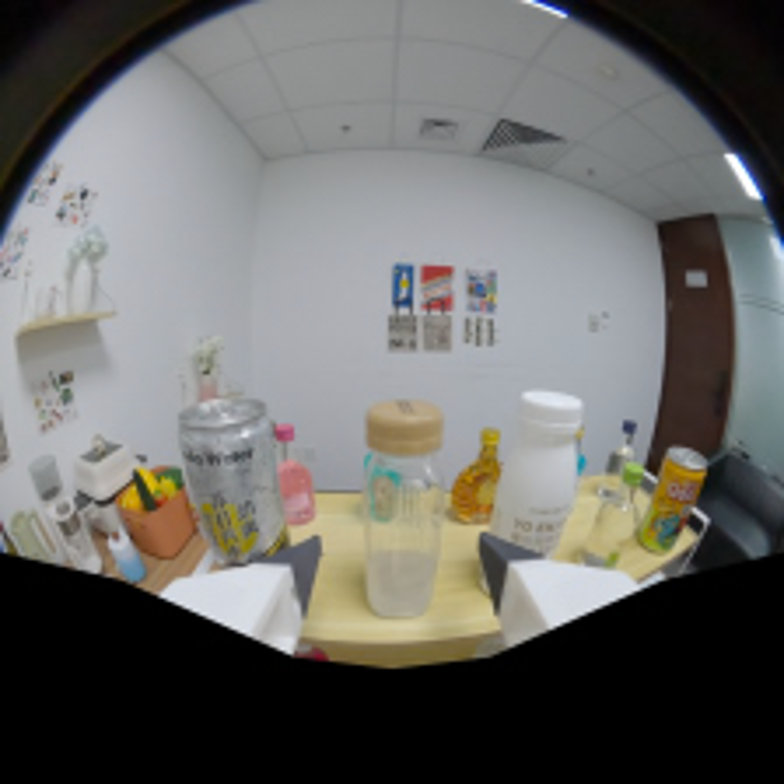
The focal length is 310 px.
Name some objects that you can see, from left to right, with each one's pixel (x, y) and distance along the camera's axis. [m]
orange basket: [166, 530], 0.501 m
white flower vase: [208, 383], 1.228 m
silver soda can: [225, 446], 0.127 m
pink bottle: [295, 481], 0.266 m
clear bottle with tan lid: [404, 495], 0.141 m
amber glass bottle: [474, 491], 0.269 m
white plastic bottle: [537, 488], 0.153 m
clear bottle with green cap: [617, 519], 0.166 m

